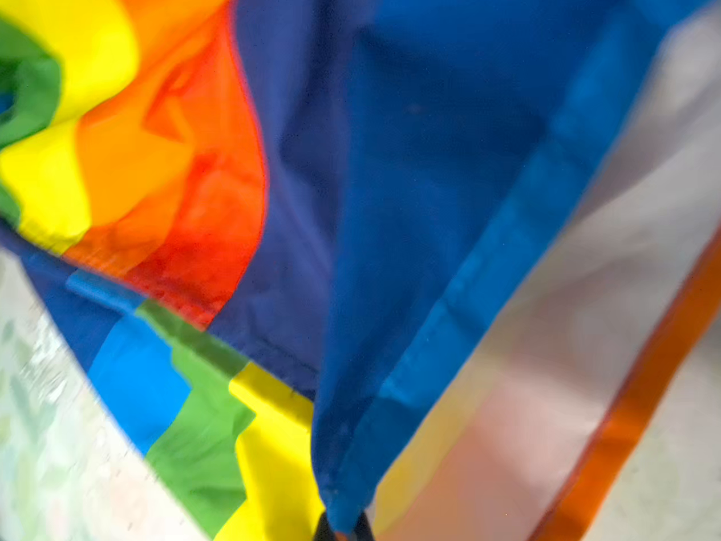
the surface at (704, 347) z-depth: 5.9 in
which farther the surface at (148, 450) or the surface at (608, 241): the surface at (148, 450)
the surface at (641, 179) camera distance: 6.3 in
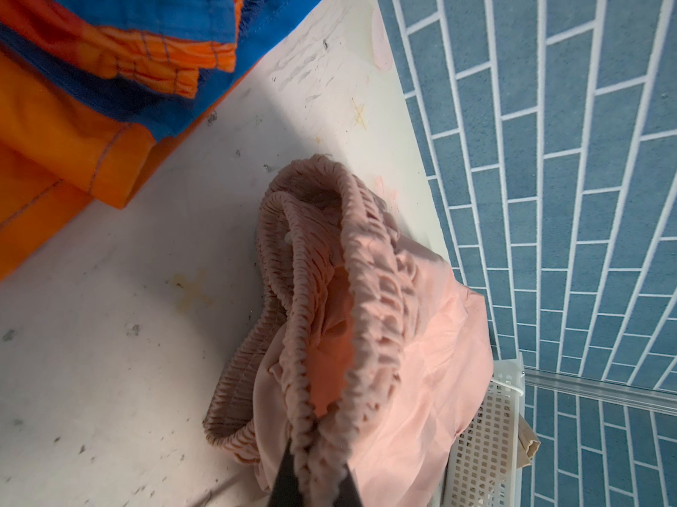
the surface at (141, 486) z-depth: 4.4 in
which farther the surface at (23, 482) or the surface at (519, 252): the surface at (519, 252)
the surface at (469, 485) camera distance: 19.0 in
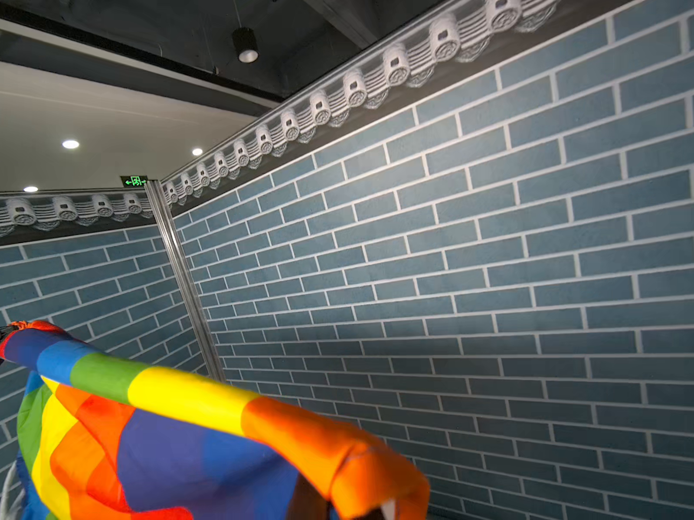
the surface at (515, 86) z-depth: 17.0 in
which farther the surface at (485, 445) or the surface at (511, 214): the surface at (485, 445)
the surface at (509, 187) camera distance: 18.4 in
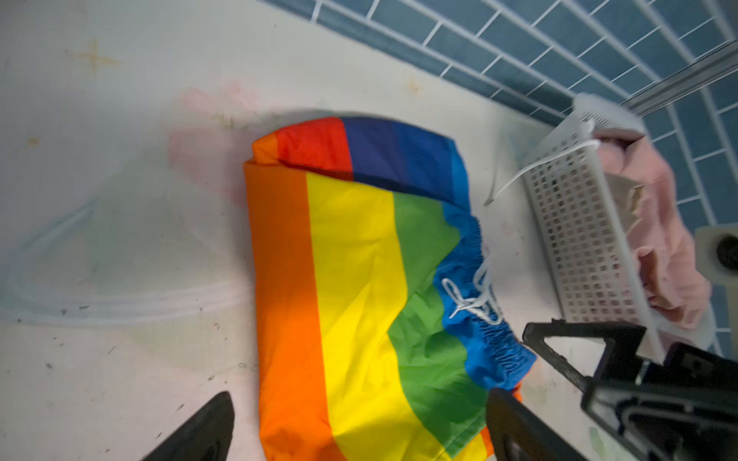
the surface at (214, 314) z-depth: 7.7 in
which farther the surface at (175, 331) or the surface at (317, 99): the surface at (317, 99)
the surface at (590, 214) camera distance: 13.1 in
